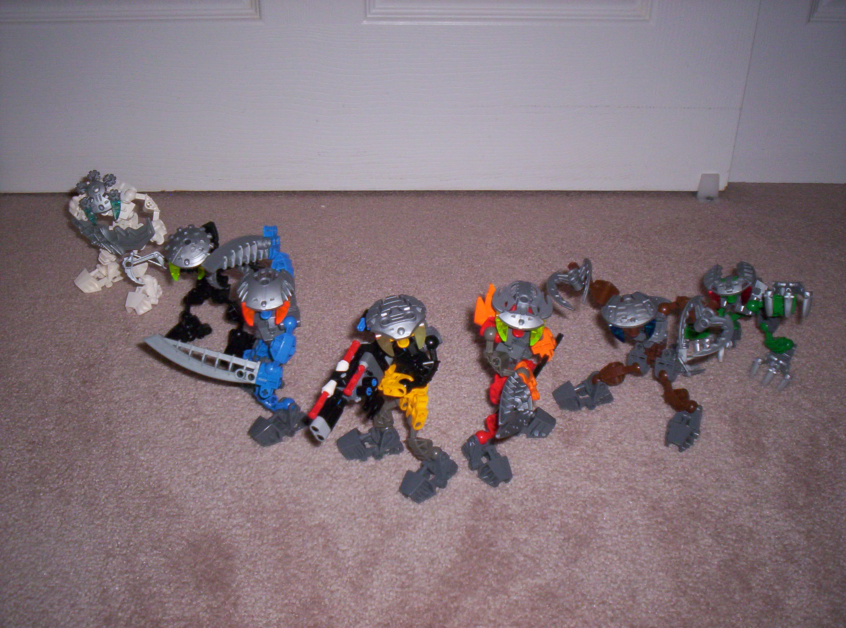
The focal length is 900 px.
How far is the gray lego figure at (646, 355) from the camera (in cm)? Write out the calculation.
Endpoints: (553, 274), (688, 447)
Real span ≈ 17.1 cm
Span in the image = sqrt((688 - 553)^2 + (447 - 274)^2) = 219 px
Depth = focal length * real span / span in the image = 900 * 17.1 / 219 = 70.3 cm
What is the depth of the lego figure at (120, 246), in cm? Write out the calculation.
Endpoints: (126, 184), (127, 310)
Real span ≈ 12.0 cm
Span in the image = sqrt((127 - 126)^2 + (310 - 184)^2) = 126 px
Depth = focal length * real span / span in the image = 900 * 12.0 / 126 = 85.7 cm
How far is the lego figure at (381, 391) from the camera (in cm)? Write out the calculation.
Endpoints: (407, 295), (407, 497)
Real span ≈ 14.4 cm
Span in the image = 497 - 295 = 202 px
Depth = focal length * real span / span in the image = 900 * 14.4 / 202 = 64.2 cm
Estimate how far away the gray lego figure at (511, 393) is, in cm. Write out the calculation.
Endpoints: (521, 280), (505, 482)
Real span ≈ 14.5 cm
Span in the image = sqrt((521 - 505)^2 + (482 - 280)^2) = 203 px
Depth = focal length * real span / span in the image = 900 * 14.5 / 203 = 64.3 cm
